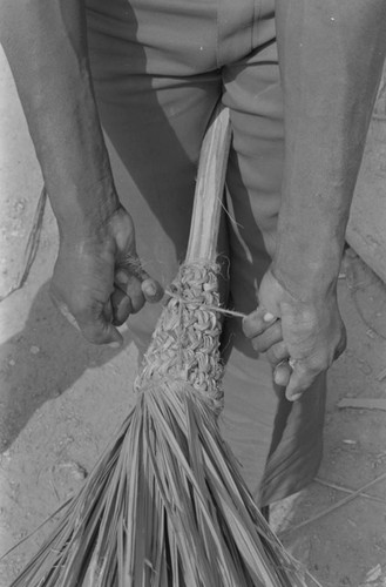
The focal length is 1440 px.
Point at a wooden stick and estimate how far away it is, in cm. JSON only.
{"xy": [209, 189], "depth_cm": 148.5}
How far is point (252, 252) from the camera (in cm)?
165.9
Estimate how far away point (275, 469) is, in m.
1.890
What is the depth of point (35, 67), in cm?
133.6
